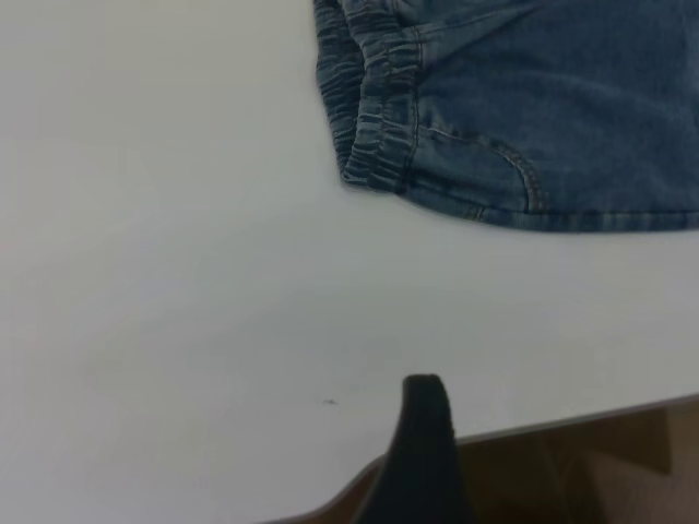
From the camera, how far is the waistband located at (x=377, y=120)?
About 46.8 centimeters

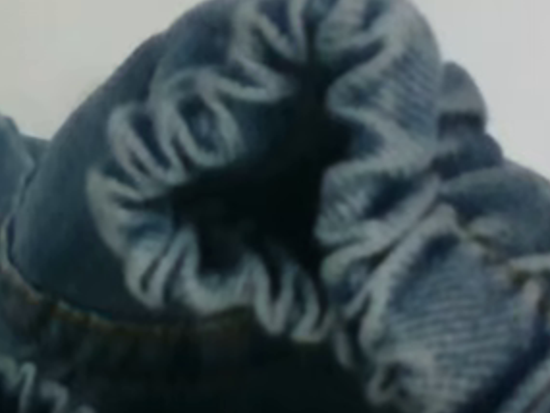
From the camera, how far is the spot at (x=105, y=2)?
About 34.0 centimeters

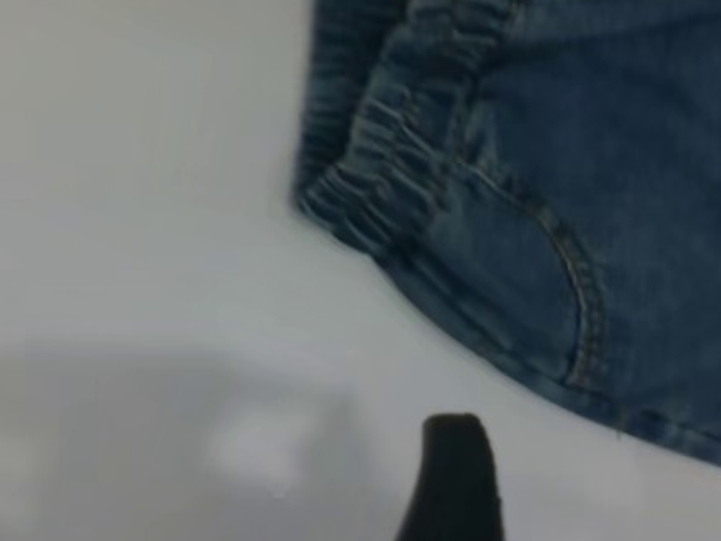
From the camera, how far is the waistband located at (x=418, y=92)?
About 38.7 centimeters

